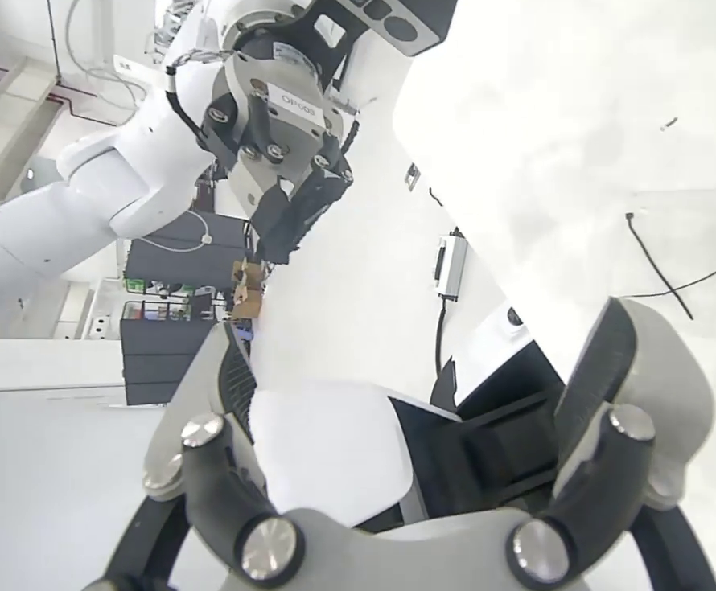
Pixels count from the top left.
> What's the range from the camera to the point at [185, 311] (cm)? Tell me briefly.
511.8cm, roughly.
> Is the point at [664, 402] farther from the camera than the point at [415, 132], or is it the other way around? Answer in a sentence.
The point at [415, 132] is the more distant one.
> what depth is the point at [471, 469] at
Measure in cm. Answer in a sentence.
It's about 69.8cm away.
